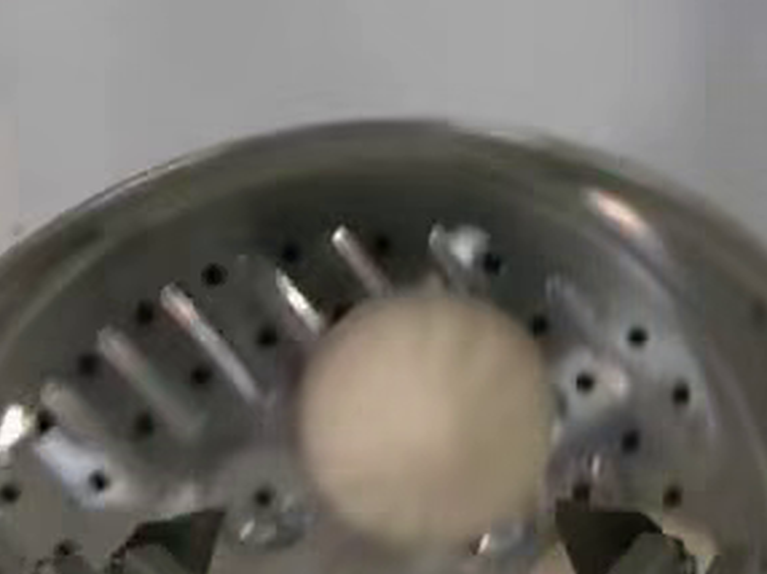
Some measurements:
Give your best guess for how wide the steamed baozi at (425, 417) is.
7.2 centimeters

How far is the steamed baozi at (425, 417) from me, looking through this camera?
23.4 centimeters

